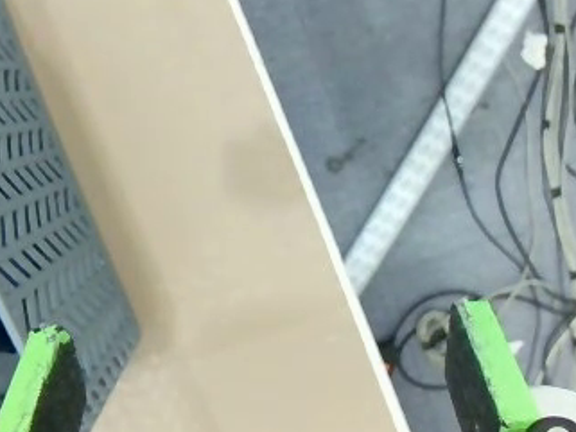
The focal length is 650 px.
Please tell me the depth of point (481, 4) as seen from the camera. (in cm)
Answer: 115.4 cm
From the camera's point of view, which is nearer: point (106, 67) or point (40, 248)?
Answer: point (40, 248)
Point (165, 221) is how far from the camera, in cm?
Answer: 34.9 cm
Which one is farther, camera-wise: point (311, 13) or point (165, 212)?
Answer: point (311, 13)
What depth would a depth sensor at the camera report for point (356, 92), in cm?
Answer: 120.6 cm
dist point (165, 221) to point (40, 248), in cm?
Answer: 8.6 cm
